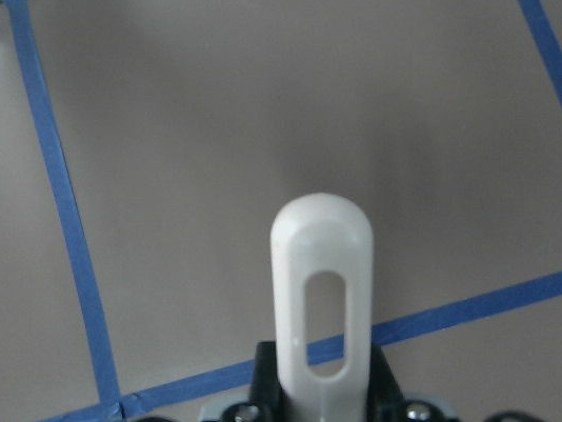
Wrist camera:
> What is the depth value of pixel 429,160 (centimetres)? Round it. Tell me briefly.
From where the picture was taken, pixel 429,160 is about 23 cm away.
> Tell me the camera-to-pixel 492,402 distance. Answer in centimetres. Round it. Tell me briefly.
The range from the camera to pixel 492,402 is 22 cm.
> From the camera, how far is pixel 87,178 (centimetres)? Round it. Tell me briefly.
Pixel 87,178 lies at roughly 24 cm from the camera.
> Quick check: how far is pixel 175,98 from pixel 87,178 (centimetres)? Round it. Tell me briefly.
The distance from pixel 175,98 to pixel 87,178 is 6 cm.
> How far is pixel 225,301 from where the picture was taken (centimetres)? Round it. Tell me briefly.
From the lens, pixel 225,301 is about 23 cm away.
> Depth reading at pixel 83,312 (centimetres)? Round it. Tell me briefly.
In camera coordinates, pixel 83,312 has a depth of 23 cm.
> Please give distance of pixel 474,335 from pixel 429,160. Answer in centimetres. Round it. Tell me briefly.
Straight-line distance, pixel 474,335 to pixel 429,160: 8 cm.
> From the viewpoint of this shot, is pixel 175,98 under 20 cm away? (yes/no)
no
